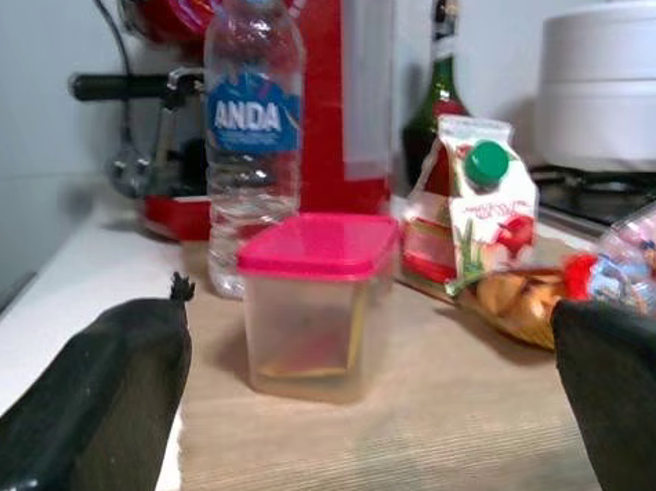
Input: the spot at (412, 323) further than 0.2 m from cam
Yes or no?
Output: yes
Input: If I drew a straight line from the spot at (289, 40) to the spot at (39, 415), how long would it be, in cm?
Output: 33.1
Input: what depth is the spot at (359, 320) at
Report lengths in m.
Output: 0.251
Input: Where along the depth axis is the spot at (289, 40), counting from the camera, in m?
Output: 0.357
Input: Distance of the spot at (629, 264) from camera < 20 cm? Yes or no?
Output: no
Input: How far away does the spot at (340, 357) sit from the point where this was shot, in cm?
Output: 25.5
